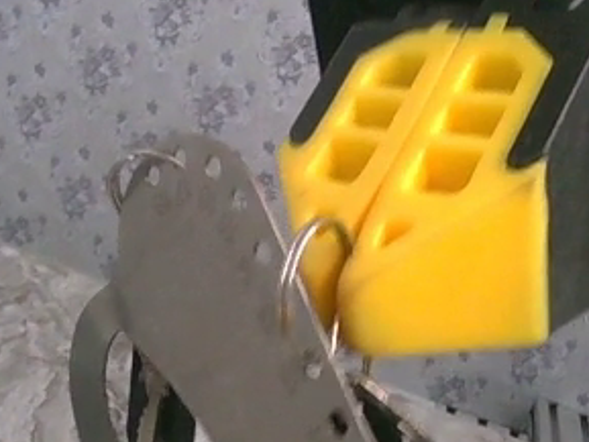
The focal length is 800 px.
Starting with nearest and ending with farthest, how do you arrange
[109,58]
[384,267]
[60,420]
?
[384,267] → [60,420] → [109,58]

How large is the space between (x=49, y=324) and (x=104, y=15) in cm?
28.6

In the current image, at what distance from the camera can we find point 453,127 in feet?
0.473

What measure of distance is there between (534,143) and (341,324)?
42 mm

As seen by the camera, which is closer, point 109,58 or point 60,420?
point 60,420

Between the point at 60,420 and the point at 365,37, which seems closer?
the point at 365,37

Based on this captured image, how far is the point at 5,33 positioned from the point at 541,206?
28.59 inches

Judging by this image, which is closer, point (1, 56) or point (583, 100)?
point (583, 100)

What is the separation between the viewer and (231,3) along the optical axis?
0.702m

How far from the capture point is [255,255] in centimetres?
13.1

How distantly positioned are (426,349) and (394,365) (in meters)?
0.640

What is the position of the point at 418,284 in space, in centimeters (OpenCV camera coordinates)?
(2.0, 1.0, 12.8)

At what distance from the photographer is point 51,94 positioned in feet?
2.523

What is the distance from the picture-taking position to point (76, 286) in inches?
27.55

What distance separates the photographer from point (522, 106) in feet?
0.447

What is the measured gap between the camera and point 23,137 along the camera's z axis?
79.0cm

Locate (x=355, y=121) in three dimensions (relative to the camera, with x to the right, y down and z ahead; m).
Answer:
(0.012, -0.019, 0.154)

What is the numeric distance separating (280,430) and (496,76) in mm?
75

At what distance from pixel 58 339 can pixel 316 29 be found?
19.08 inches

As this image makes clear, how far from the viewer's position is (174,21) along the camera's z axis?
720 mm

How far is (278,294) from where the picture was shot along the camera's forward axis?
128mm

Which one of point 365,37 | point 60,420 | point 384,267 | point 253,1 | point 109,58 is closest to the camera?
point 384,267

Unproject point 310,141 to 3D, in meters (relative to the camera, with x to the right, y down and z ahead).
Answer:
(0.003, -0.015, 0.150)
